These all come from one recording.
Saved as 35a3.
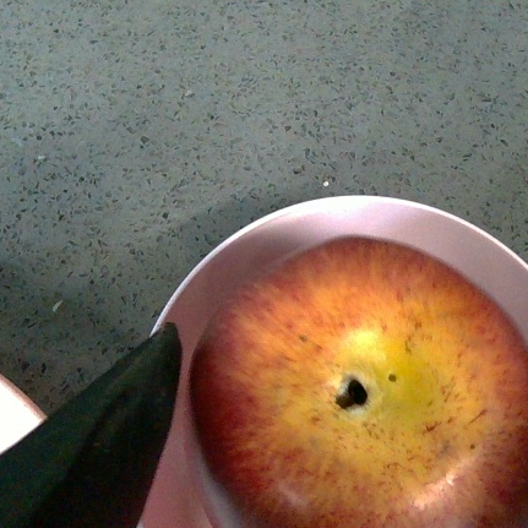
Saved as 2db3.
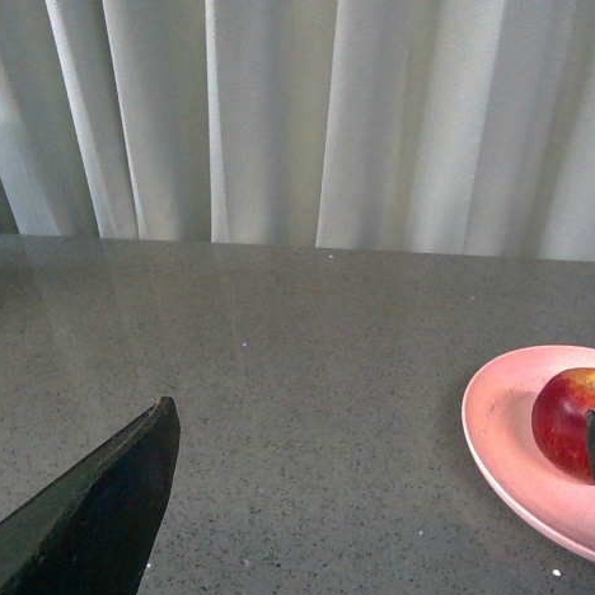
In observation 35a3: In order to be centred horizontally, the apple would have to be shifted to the left.
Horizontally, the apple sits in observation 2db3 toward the right.
